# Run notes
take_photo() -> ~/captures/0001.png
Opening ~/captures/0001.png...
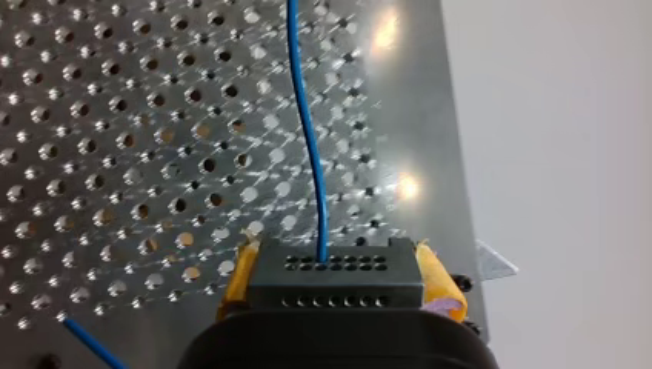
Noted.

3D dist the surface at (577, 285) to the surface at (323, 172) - 19.5 cm
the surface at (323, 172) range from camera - 27.3 cm
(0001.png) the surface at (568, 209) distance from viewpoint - 31.3 cm
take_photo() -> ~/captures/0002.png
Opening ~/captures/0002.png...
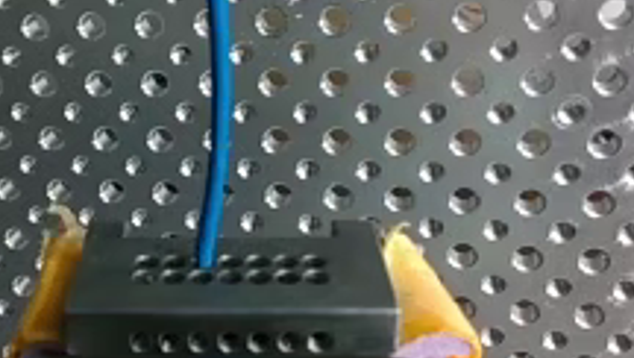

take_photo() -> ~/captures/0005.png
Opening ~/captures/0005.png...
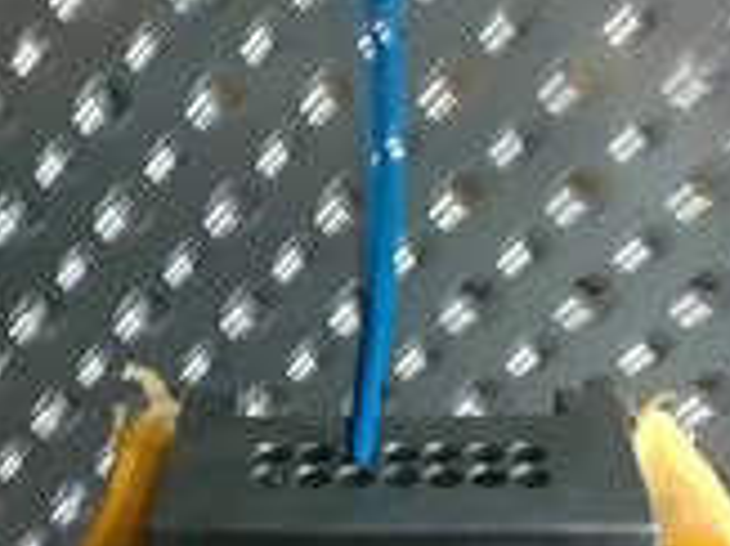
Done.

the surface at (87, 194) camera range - 23.8 cm
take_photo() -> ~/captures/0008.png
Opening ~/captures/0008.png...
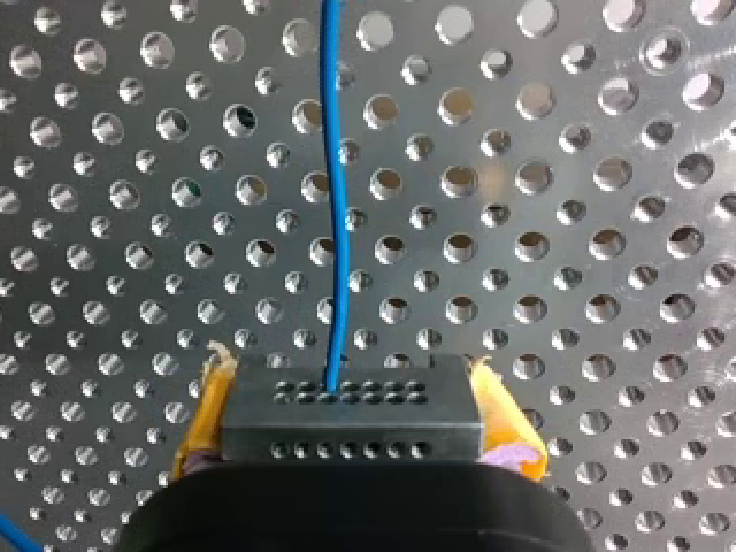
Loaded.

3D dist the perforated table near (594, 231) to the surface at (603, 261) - 1.0 cm
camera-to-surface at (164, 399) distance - 24.0 cm
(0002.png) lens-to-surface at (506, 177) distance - 29.0 cm
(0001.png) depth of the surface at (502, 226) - 30.9 cm
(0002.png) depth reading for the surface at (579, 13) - 26.6 cm
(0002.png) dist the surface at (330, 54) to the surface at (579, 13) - 7.3 cm
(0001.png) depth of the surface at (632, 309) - 32.7 cm
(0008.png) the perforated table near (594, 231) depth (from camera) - 19.6 cm
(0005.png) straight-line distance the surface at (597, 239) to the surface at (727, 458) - 4.9 cm
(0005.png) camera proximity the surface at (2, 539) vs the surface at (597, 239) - the surface at (597, 239)
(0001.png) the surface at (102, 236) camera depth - 25.6 cm
